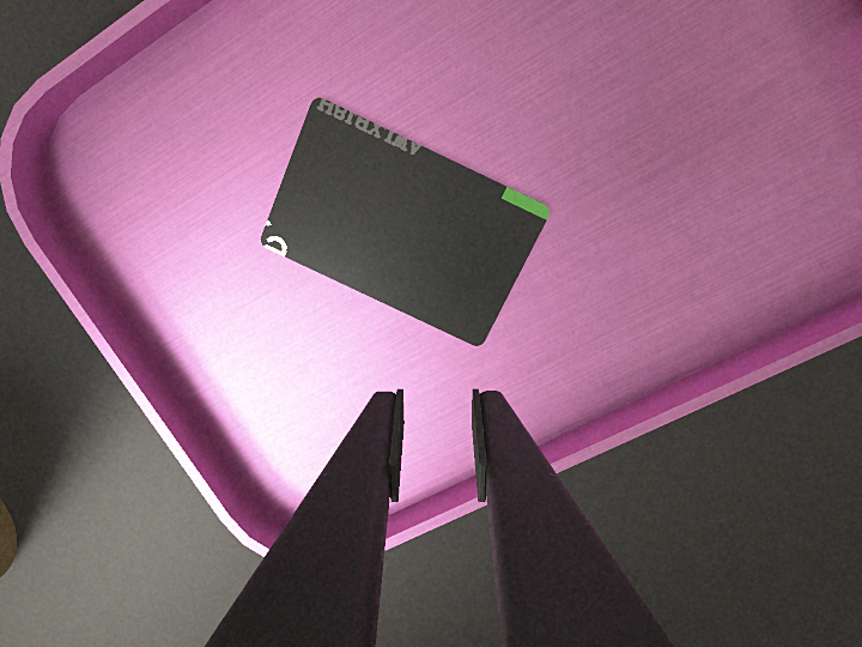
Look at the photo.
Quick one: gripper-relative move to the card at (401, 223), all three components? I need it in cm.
Left by 1.2 cm, up by 1.2 cm and forward by 9.1 cm
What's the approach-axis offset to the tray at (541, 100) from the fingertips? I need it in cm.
~9.5 cm
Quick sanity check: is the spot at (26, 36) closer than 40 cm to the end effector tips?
Yes
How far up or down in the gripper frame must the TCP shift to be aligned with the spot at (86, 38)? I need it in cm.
Up by 6.8 cm
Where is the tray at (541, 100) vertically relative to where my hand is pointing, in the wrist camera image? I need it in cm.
Up by 5.1 cm
